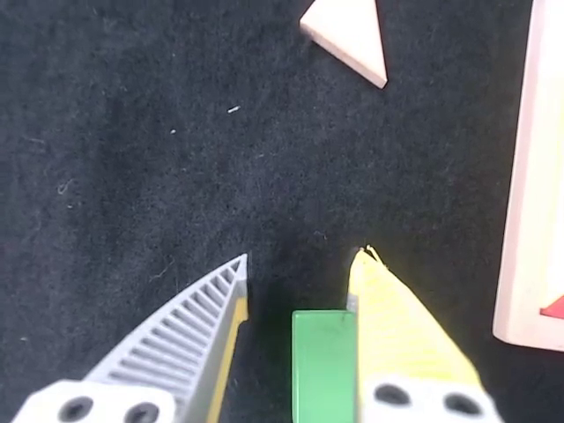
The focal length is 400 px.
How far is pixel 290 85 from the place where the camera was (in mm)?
135

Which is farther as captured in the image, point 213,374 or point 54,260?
point 54,260

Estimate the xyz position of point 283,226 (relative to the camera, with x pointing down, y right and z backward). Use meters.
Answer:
(0.007, 0.004, -0.135)

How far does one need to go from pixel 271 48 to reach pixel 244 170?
42 mm

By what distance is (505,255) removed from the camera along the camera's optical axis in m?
0.134

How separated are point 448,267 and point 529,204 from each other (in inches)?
1.31

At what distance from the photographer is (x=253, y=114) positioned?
13.5cm

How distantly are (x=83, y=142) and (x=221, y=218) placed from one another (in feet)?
0.173

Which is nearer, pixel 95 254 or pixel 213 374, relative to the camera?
pixel 213 374

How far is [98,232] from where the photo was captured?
0.441 feet

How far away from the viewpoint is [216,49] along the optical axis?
135mm

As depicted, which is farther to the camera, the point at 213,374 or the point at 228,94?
the point at 228,94

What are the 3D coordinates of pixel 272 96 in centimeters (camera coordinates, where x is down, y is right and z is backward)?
(-3.7, 0.0, -13.5)

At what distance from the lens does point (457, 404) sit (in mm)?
70

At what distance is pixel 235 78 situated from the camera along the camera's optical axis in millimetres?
135

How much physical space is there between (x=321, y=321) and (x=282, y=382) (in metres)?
0.027

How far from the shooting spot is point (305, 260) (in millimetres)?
135

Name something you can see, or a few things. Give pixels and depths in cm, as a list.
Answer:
- pale triangle [348,40]: 13.0 cm
